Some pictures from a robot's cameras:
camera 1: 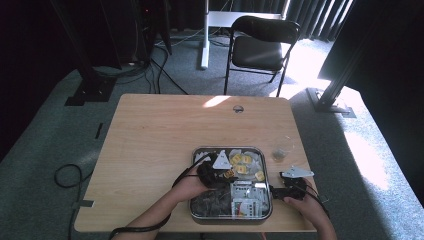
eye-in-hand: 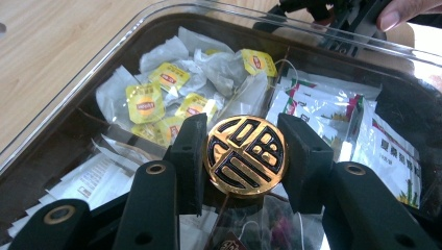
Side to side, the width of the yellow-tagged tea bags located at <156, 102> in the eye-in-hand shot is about 1.1 inches.
